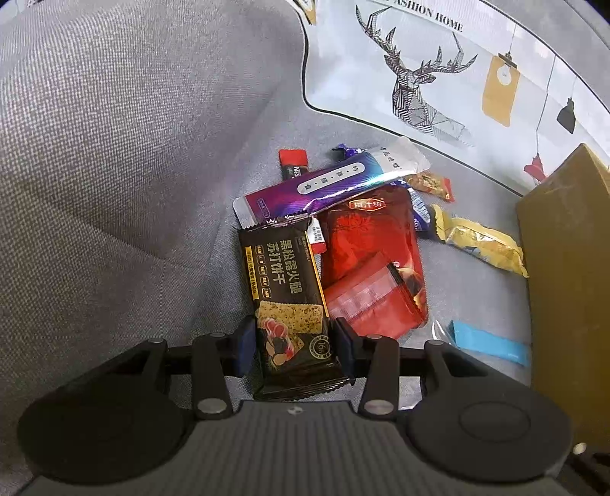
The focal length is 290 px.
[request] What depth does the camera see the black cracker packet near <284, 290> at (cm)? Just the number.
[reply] 13.4
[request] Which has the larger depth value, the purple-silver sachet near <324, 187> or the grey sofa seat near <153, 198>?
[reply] purple-silver sachet
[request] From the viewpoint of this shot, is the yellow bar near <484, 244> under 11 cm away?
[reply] No
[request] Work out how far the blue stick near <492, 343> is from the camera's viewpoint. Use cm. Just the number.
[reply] 19.6
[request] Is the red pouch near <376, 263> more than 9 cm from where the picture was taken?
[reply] Yes
